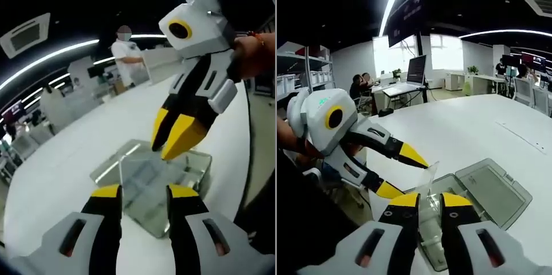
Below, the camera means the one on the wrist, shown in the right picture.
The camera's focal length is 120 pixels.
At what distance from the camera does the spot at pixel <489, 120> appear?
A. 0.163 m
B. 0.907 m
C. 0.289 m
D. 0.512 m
D

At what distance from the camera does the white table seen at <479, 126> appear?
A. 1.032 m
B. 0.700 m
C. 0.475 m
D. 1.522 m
C

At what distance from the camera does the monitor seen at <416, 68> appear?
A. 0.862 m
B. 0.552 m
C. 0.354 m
A

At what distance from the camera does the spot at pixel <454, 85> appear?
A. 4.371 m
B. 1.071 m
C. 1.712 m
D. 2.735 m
A

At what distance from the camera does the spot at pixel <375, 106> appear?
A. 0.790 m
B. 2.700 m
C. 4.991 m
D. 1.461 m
B

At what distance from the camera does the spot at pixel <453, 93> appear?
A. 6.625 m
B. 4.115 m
B

